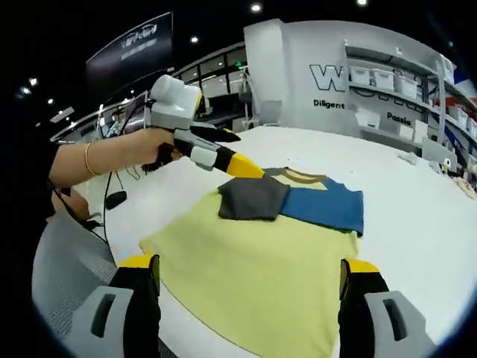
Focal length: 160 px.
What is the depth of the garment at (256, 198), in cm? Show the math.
Actual size ≈ 14.6 cm
Edge pixels: (222, 197), (284, 199)
Size in pixels = sqrt((284 - 222)^2 + (199 - 197)^2) = 62 px
Depth = focal length * actual size / size in pixels = 160 * 14.6 / 62 = 37.7 cm
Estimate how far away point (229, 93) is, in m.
3.190
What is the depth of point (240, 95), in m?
2.382
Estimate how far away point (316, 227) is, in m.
0.266
